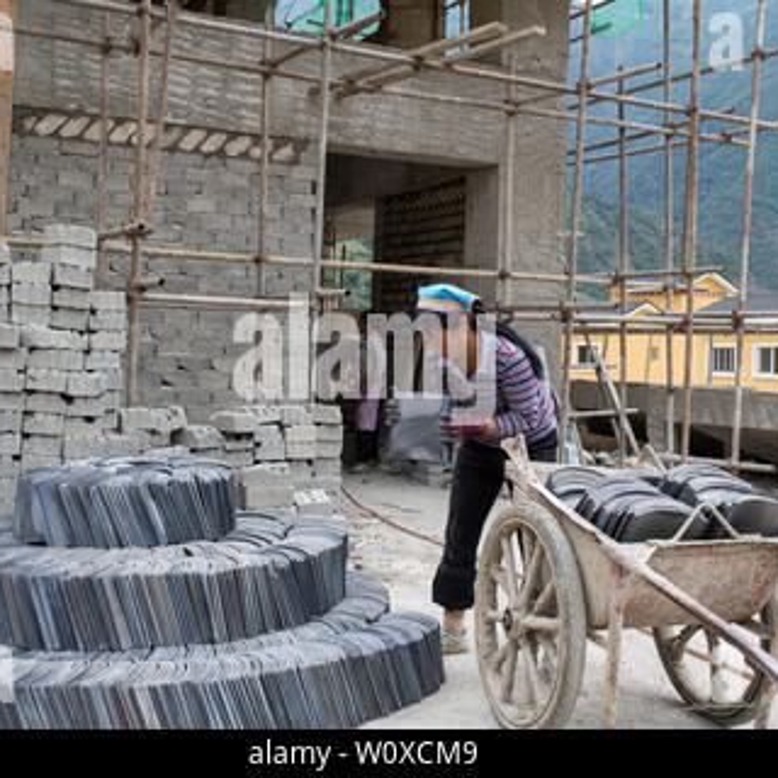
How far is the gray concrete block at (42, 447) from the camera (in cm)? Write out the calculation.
Opposite edges: (22, 449), (61, 449)
Physical size ≈ 25.3 cm
Size in pixels = 61 - 22 = 39 px
Focal length ≈ 1020 px
Depth = focal length · physical size / size in pixels = 1020 · 25.3 / 39 = 661.7 cm
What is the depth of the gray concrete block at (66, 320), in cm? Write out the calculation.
Opposite edges: (50, 316), (88, 320)
Physical size ≈ 24.6 cm
Size in pixels = √((88 - 50)² + (320 - 316)²) = 38 px
Depth = focal length · physical size / size in pixels = 1020 · 24.6 / 38 = 660.3 cm
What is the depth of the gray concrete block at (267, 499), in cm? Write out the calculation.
Opposite edges: (242, 498), (294, 498)
Physical size ≈ 35.8 cm
Size in pixels = 294 - 242 = 52 px
Depth = focal length · physical size / size in pixels = 1020 · 35.8 / 52 = 702.2 cm
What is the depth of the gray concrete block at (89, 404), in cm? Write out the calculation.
Opposite edges: (65, 408), (115, 407)
Physical size ≈ 32.2 cm
Size in pixels = √((115 - 65)² + (408 - 407)²) = 50 px
Depth = focal length · physical size / size in pixels = 1020 · 32.2 / 50 = 656.9 cm
